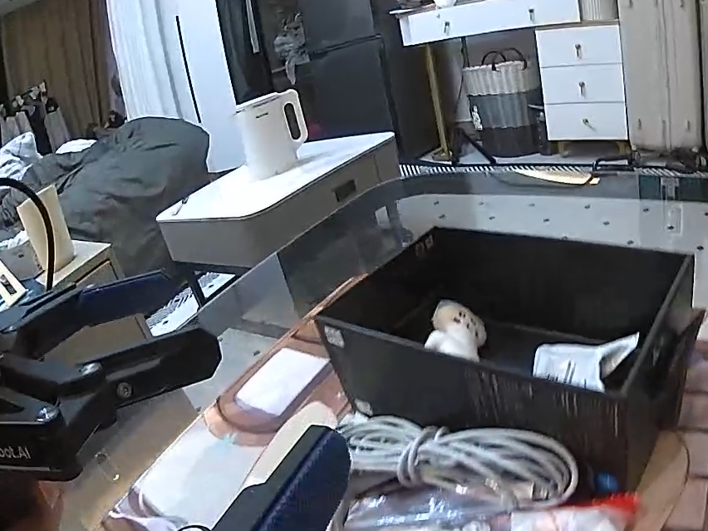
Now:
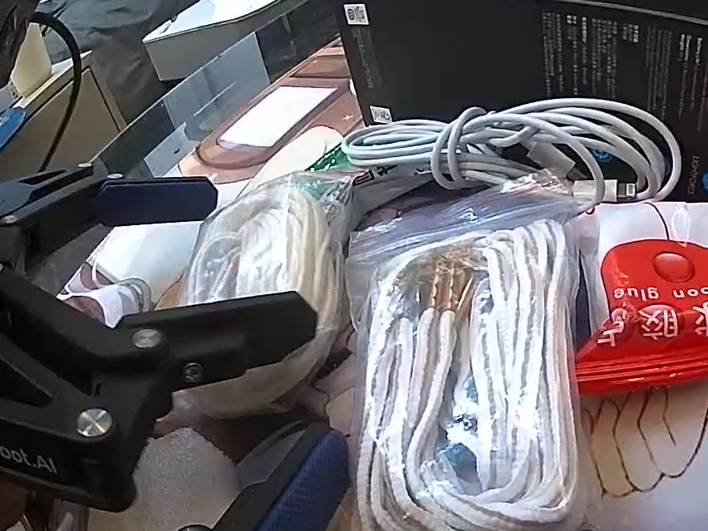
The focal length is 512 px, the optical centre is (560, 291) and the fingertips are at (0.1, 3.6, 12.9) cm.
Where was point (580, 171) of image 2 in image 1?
[505, 481]
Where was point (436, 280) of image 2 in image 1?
out of view
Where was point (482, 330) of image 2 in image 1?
out of view
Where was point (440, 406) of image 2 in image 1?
out of view
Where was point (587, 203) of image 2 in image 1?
[506, 508]
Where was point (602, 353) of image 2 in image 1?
out of view
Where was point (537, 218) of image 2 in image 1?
[472, 519]
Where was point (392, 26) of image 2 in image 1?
[361, 349]
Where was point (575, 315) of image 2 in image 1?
out of view
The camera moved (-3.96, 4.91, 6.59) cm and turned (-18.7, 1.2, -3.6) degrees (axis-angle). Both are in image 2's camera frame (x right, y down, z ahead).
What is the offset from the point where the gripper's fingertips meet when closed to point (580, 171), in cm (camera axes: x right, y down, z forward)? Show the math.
Match in image 1: (505, 481)
Lens distortion: too large to triangulate
Estimated depth ≈ 17.2 cm
Right of the camera = (x - centre x) * depth / focal length = (580 - 560) * 17.2 / 512 = 0.7 cm
Down from the camera = (y - centre y) * depth / focal length = (171 - 291) * 17.2 / 512 = -4.0 cm
From the fingertips = (right, down, depth) - fingertips = (0.7, -4.0, 17.2) - (0.1, 3.6, 12.9) = (0.6, -7.6, 4.3) cm
Between the fingers? no
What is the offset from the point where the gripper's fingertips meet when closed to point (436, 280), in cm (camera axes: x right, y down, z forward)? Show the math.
Match in image 1: out of view, so can't triangulate
Estimated depth ≈ 13.6 cm
Right of the camera = (x - centre x) * depth / focal length = (436 - 560) * 13.6 / 512 = -3.3 cm
Down from the camera = (y - centre y) * depth / focal length = (280 - 291) * 13.6 / 512 = -0.3 cm
From the fingertips = (right, down, depth) - fingertips = (-3.3, -0.3, 13.6) - (0.1, 3.6, 12.9) = (-3.4, -3.9, 0.7) cm
Between the fingers? no
